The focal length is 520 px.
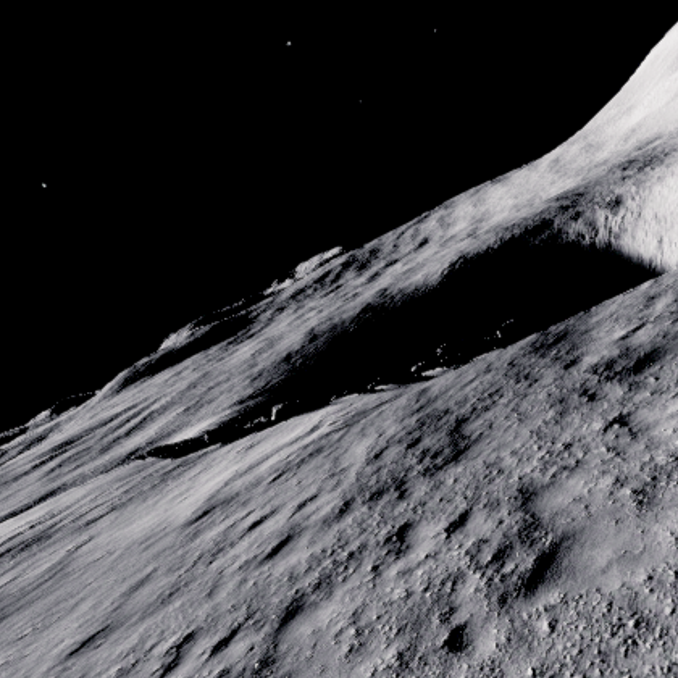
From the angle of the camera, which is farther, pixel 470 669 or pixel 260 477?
pixel 260 477

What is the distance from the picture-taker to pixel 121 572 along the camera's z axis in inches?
519

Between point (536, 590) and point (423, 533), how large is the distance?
2534 mm

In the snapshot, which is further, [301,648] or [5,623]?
[5,623]

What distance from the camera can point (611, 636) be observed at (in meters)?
4.51

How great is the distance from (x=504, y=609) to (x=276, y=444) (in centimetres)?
1379

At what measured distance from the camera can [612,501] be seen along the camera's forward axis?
6.38 meters

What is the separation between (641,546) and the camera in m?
5.39

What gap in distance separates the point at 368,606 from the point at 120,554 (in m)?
10.6

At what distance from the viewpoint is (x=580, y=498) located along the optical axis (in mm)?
6782

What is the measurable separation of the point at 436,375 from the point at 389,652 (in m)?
15.2

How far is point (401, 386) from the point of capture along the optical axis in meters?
20.4

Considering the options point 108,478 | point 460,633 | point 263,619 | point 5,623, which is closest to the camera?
point 460,633

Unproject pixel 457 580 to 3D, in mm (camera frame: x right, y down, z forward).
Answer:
(1575, 3218, 6415)

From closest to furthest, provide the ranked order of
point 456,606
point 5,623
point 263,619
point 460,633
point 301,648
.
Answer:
1. point 460,633
2. point 456,606
3. point 301,648
4. point 263,619
5. point 5,623

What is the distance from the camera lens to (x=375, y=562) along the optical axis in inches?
307

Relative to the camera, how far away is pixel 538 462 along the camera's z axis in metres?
8.24

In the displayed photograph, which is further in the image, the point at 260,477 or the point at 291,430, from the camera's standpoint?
the point at 291,430

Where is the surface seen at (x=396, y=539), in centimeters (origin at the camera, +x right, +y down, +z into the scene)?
(95, 334, 814)

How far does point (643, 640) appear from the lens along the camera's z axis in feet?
14.1

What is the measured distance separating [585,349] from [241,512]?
9.55 meters

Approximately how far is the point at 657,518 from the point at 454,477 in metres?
3.94

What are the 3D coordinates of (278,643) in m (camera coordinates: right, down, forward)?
(-0.87, 4.40, 7.06)
